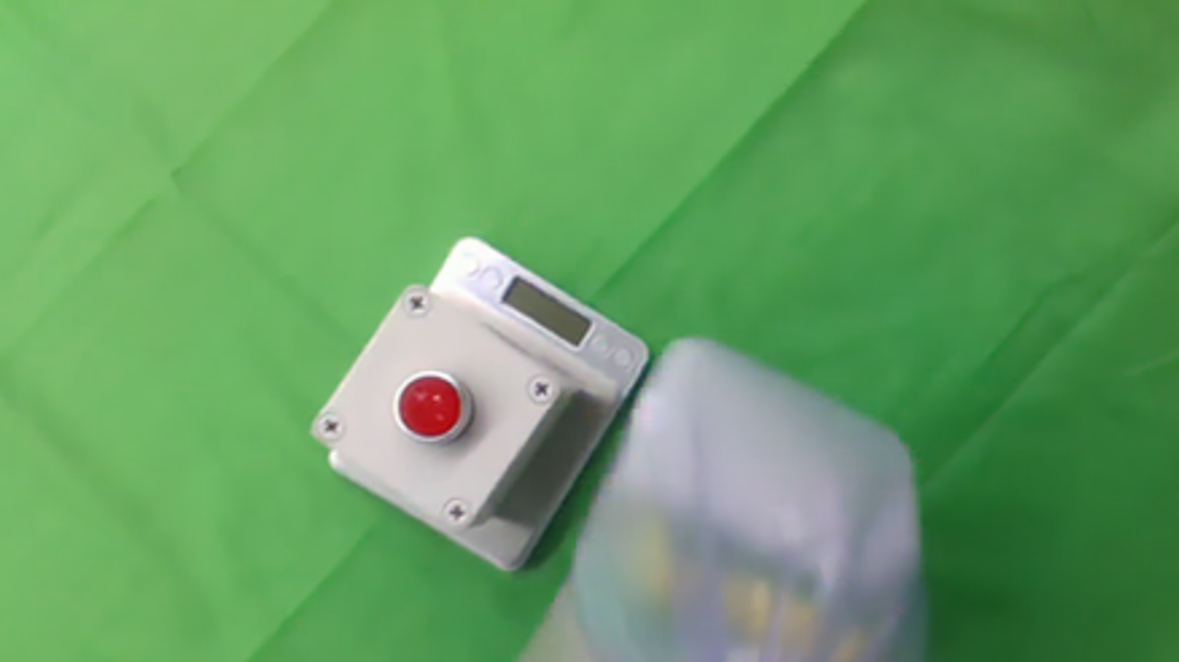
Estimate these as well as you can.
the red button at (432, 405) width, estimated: 0.03 m
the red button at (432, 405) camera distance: 0.47 m
